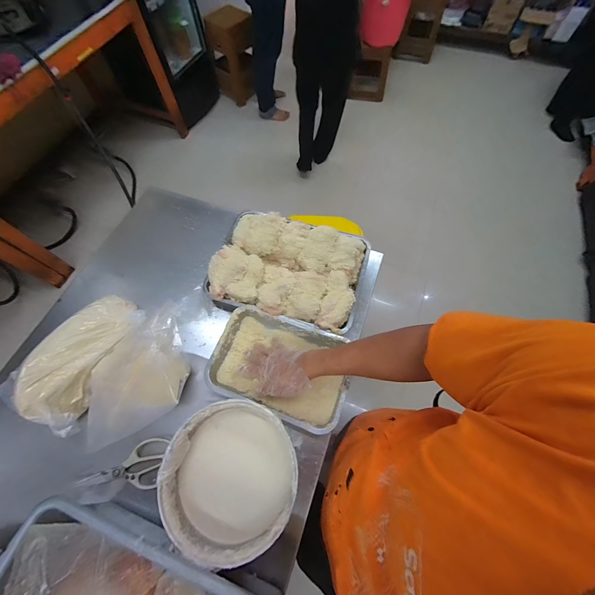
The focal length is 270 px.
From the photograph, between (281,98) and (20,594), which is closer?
(20,594)

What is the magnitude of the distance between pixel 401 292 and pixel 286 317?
1.686m

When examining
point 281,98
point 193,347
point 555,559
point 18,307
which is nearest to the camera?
point 555,559

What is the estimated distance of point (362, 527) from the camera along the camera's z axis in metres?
0.322

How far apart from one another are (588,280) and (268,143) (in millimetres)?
2456

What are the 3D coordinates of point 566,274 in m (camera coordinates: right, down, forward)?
(1.518, -0.127, 1.535)

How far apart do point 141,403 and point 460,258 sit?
2040mm

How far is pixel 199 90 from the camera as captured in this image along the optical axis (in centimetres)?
221.1

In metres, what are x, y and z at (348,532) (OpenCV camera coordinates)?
(0.069, 0.317, 0.366)

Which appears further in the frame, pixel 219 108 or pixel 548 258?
pixel 219 108

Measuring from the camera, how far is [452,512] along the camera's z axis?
0.192 m

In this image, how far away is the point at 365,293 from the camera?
727 mm

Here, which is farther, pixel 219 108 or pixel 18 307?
pixel 219 108

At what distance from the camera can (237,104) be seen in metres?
2.390

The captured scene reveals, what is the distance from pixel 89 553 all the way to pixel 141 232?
2.386ft

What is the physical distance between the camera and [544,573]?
5.71 inches

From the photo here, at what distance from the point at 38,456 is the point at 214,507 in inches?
25.60

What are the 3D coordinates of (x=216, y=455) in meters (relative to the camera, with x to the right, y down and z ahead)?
(-0.157, 0.306, 0.528)

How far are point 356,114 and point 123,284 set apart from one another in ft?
6.990

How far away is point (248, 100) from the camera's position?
7.726ft

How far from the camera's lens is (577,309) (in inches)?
56.95

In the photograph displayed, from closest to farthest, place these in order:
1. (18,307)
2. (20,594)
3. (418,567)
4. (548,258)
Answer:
1. (418,567)
2. (20,594)
3. (548,258)
4. (18,307)

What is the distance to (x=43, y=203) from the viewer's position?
5.731 feet
